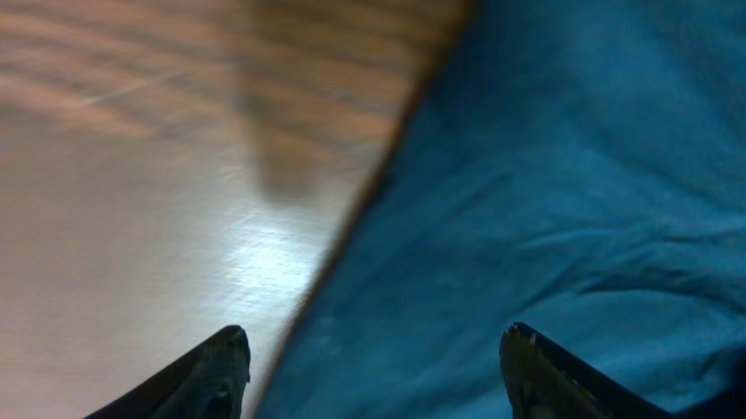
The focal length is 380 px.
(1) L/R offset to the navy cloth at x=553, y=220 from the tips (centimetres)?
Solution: 8.2 right
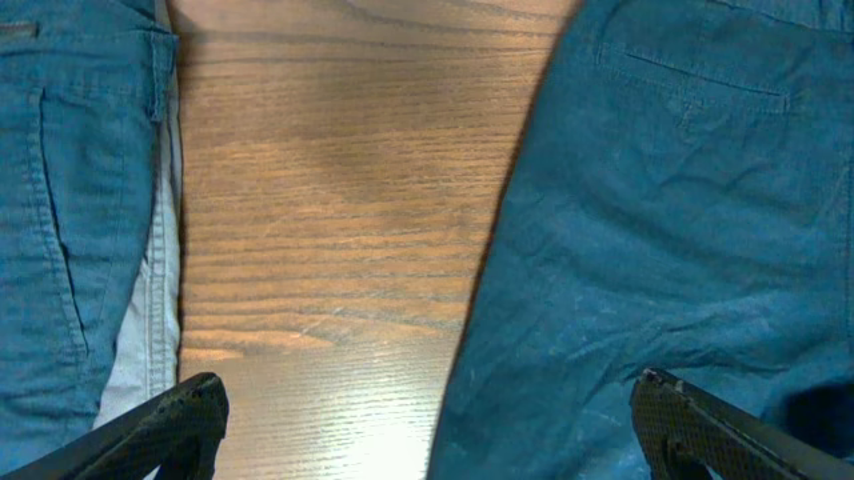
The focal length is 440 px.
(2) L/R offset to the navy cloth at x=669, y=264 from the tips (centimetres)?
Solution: 16.9 right
